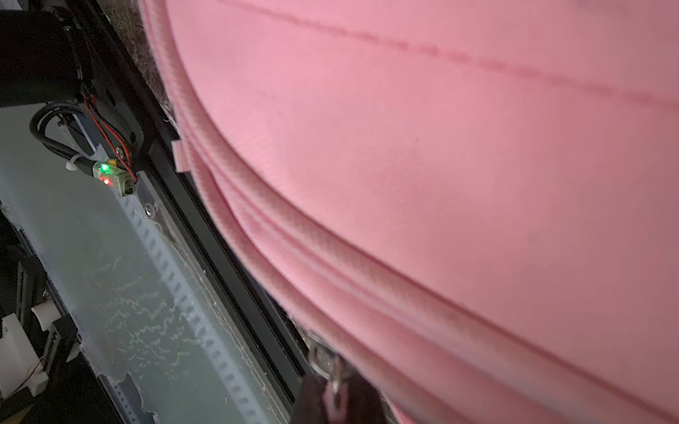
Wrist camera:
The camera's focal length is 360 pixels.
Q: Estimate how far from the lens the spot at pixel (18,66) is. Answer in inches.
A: 8.8 in
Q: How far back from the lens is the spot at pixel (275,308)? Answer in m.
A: 0.252 m
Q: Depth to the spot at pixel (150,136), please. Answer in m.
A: 0.265 m
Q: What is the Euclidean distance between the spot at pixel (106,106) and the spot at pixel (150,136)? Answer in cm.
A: 4.5 cm
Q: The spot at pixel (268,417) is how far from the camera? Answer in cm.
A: 30.1 cm
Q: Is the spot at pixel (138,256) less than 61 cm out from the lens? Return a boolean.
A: true
